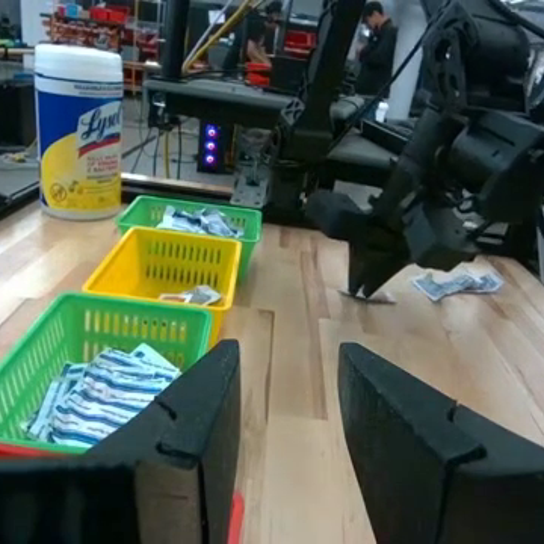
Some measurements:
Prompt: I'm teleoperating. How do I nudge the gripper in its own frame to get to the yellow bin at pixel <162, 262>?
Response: 103mm to the left, 107mm down and 396mm forward.

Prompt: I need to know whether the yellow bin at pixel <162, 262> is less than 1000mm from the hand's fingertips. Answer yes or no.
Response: Yes.

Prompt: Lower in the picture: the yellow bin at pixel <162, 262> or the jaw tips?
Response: The jaw tips.

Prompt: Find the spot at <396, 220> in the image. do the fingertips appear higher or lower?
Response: Lower.

